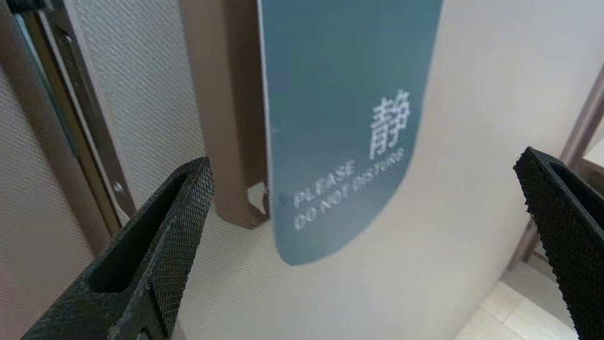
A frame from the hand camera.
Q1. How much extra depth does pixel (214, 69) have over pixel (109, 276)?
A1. about 6.7 centimeters

